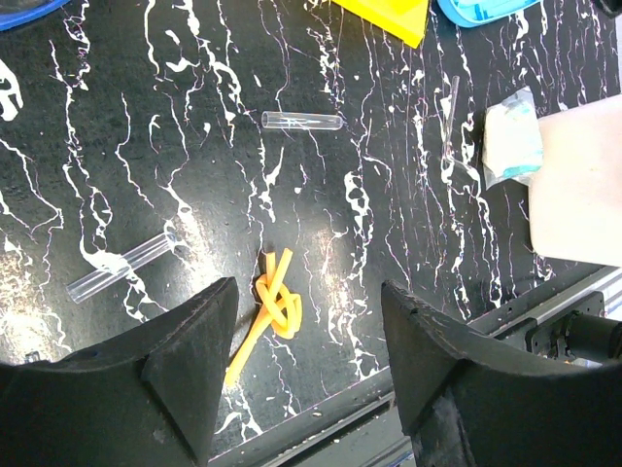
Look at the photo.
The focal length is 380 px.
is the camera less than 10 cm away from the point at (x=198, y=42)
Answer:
No.
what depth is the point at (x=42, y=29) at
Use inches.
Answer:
9.4
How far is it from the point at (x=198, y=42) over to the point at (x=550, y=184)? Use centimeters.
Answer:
43.3
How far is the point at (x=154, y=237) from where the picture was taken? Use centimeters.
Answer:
27.5
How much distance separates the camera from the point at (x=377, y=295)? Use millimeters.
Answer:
380
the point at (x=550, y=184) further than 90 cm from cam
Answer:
No.
